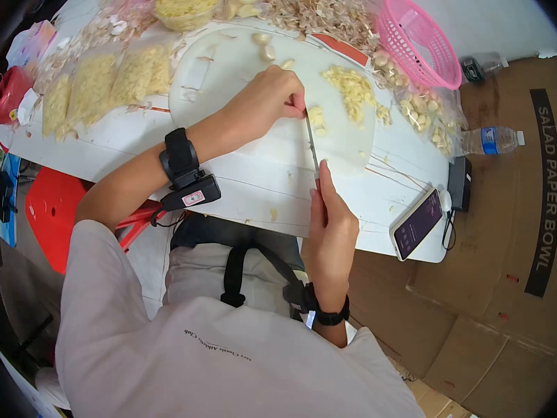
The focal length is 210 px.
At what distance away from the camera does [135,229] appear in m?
0.68

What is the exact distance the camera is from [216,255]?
1.201 ft

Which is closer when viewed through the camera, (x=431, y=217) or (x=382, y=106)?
(x=382, y=106)

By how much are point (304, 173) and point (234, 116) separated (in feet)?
0.46

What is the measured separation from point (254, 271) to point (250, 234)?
0.298ft

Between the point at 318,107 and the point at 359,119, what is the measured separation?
0.07m

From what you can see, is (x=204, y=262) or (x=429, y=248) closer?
(x=204, y=262)

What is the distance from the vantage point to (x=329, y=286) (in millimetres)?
238

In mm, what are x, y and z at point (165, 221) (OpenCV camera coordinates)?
(-519, 55, 888)

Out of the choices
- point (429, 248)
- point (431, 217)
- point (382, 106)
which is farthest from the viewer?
point (429, 248)

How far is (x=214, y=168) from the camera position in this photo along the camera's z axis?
0.26 m

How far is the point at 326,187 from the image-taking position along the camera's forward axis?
24.2 centimetres

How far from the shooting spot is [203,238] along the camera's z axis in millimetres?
393

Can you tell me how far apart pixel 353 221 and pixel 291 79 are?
6.64 inches

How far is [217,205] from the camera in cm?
26.7

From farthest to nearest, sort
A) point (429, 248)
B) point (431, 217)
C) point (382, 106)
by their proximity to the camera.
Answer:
point (429, 248), point (431, 217), point (382, 106)

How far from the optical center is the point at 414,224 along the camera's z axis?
355 millimetres

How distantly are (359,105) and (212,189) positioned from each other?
0.858 ft

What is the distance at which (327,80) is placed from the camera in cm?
29.0

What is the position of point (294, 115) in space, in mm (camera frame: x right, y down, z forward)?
(20, -121, 260)

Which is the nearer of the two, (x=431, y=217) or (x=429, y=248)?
(x=431, y=217)

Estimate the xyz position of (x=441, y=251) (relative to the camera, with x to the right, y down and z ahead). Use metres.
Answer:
(0.408, 0.108, 0.415)

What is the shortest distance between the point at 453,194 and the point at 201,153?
517 millimetres
